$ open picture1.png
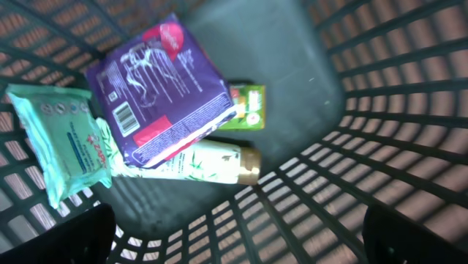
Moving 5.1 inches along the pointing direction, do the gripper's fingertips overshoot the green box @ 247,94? no
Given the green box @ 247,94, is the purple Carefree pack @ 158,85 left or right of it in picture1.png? left
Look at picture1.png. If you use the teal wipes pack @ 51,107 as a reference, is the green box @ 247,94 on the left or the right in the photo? right
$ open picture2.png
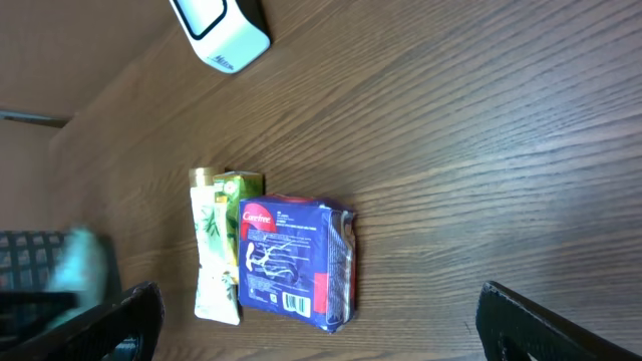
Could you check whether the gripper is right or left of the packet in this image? right
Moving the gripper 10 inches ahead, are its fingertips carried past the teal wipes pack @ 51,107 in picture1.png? yes
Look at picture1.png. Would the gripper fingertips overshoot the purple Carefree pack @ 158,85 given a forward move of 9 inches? yes
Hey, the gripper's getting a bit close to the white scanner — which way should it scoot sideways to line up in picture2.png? left
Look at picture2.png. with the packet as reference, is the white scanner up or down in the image up
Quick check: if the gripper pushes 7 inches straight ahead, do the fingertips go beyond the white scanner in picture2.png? no
